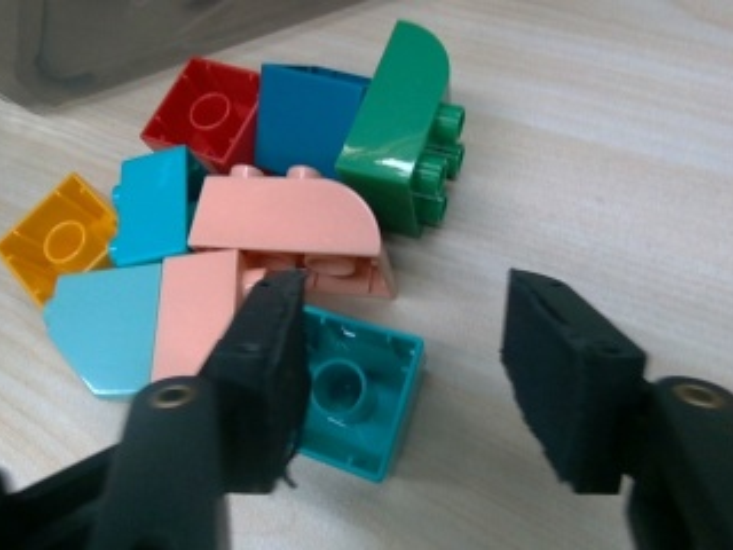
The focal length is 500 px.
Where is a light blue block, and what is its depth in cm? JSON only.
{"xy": [101, 305], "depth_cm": 11.9}
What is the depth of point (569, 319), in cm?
7.8
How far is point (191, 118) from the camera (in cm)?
14.9
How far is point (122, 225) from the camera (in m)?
0.128
